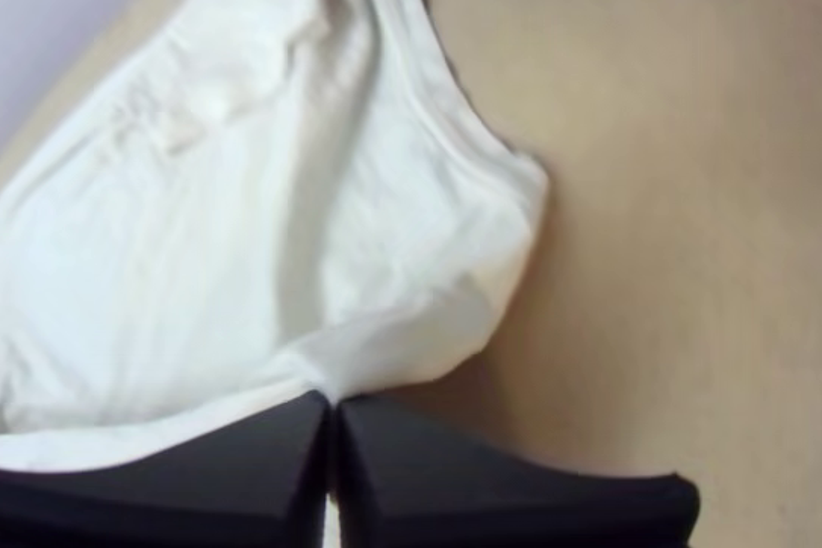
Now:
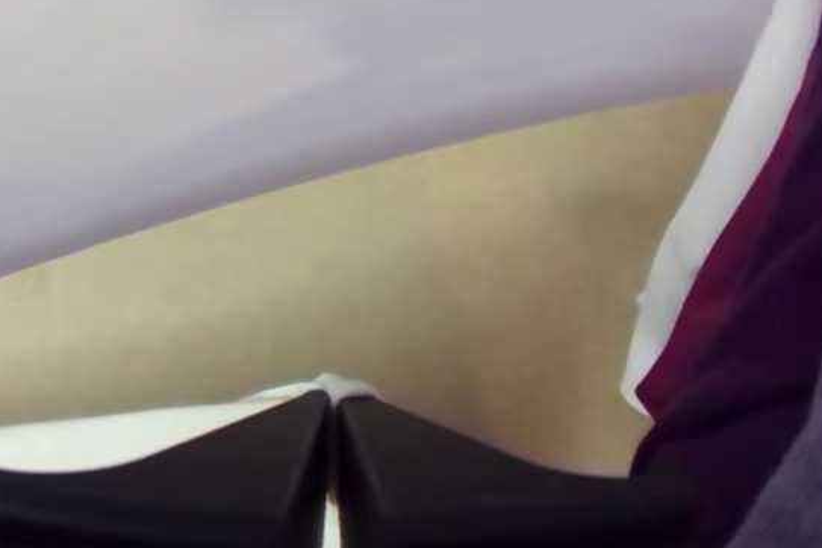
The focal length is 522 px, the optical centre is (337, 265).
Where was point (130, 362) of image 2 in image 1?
[177, 0]
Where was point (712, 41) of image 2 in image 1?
out of view
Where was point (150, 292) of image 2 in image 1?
out of view
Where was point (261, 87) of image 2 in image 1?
out of view
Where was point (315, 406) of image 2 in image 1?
on the gripper
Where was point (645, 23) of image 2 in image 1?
out of view
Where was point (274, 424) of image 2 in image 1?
on the gripper
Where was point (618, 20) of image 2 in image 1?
out of view
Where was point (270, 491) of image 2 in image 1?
on the gripper
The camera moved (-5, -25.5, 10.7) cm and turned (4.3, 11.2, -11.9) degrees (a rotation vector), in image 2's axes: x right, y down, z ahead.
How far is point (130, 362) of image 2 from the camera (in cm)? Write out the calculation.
Match in image 1: (177, 0)
Lens distortion: too large to triangulate
Depth ≈ 23.5 cm
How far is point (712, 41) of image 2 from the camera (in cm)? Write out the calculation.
Match in image 1: out of view, so can't triangulate
Depth ≈ 21.4 cm
